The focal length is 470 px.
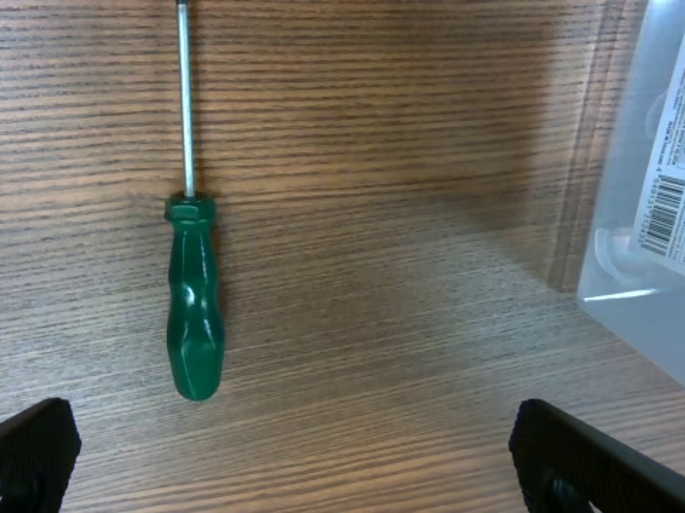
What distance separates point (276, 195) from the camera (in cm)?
15.4

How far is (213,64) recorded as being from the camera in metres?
0.13

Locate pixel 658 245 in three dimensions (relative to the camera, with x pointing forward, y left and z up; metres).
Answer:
(0.162, -0.104, 0.004)

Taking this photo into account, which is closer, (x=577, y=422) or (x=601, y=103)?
(x=577, y=422)

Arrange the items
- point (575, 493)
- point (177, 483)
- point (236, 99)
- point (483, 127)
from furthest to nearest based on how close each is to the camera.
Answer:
point (177, 483)
point (483, 127)
point (236, 99)
point (575, 493)

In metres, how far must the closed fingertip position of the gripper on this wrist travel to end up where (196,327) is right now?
0.06

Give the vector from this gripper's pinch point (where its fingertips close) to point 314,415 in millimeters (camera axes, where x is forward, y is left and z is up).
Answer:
(102, 2, -34)

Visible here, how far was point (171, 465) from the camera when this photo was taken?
0.18 meters

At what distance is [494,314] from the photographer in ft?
0.67

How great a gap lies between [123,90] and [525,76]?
5.17 inches

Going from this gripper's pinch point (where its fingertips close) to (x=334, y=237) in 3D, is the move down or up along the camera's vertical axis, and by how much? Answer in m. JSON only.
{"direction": "up", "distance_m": 0.041}

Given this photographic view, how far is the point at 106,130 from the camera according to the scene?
13.0 cm

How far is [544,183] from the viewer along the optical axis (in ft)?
0.60

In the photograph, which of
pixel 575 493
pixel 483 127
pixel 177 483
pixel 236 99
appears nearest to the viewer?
pixel 575 493

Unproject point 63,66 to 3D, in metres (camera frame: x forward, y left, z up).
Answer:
(0.121, 0.077, 0.053)

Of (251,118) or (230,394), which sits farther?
(230,394)

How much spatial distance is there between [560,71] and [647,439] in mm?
222

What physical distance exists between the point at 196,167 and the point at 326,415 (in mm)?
118

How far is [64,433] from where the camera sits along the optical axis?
87 mm

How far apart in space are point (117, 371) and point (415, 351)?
11.9cm

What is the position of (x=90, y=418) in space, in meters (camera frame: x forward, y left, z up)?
(0.165, 0.095, -0.061)

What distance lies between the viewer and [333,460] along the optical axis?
8.31 inches

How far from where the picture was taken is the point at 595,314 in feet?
0.64

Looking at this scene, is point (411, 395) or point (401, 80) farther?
point (411, 395)

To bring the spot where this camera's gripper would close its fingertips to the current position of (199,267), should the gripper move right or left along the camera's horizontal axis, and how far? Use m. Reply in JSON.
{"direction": "left", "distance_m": 0.034}

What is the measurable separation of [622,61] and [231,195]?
0.14m

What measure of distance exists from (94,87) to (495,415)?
0.714 feet
